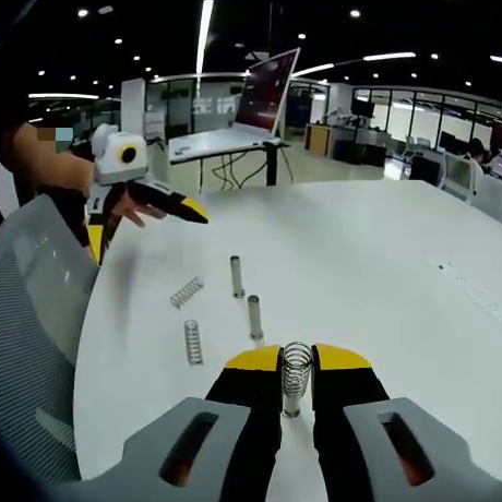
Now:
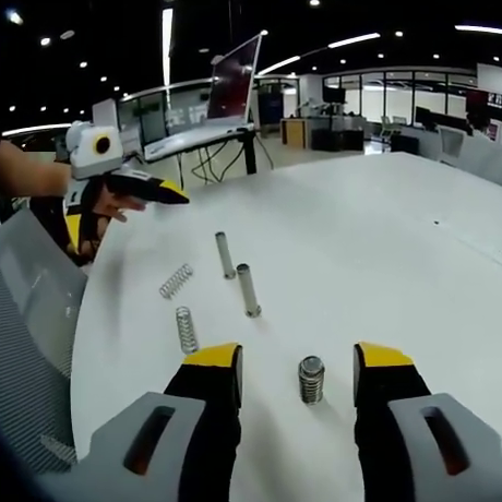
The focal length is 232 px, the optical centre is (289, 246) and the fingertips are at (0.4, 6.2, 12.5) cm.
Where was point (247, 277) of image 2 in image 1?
[255, 308]
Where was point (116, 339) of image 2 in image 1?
[123, 341]
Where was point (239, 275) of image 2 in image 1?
[248, 306]
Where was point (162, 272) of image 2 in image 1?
[173, 280]
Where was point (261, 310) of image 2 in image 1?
[263, 335]
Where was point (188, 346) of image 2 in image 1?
[194, 358]
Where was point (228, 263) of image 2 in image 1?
[238, 283]
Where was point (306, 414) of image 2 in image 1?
[286, 427]
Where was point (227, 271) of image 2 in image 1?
[236, 290]
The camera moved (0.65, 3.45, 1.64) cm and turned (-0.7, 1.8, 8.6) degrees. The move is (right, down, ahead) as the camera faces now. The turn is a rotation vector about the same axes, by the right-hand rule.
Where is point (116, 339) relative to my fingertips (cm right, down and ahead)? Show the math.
In image 1: (123, 341)
Lens distortion: too large to triangulate
Depth by eye: about 18.7 cm
Right of the camera: about -19.1 cm
Down from the camera: about 10.3 cm
From the fingertips = (right, down, depth) - fingertips = (-19.1, 10.3, 18.7) - (0.4, 6.2, 12.5) = (-19.5, 4.1, 6.2) cm
Between the fingers? no
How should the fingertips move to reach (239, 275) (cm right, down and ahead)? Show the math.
In image 1: (248, 306)
Lens distortion: small
Without the rotation = (248, 306) rotated by (0.7, -1.8, -8.6) degrees = (250, 309)
Parallax in y = 309 - 275 = 34 px
Pixels from centre = 309 - 246 = 63 px
Depth = (focal length * move down - pixels from centre * move ahead) / parallax = (232 * 3.45 - 63 * 1.64) / 34 = (800.4 - 103.32) / 34 = 697.08 / 34 = 20.5 cm
Right of the camera = (x - centre x) * depth / focal length = (239 - 289) * 20.5 / 232 = -4.4 cm
Down from the camera = (y - centre y) * depth / focal length = (275 - 246) * 20.5 / 232 = 2.6 cm
From the fingertips = (right, down, depth) - fingertips = (-4.4, 2.6, 20.5) - (0.4, 6.2, 12.5) = (-4.8, -3.6, 8.0) cm
Between the fingers? no
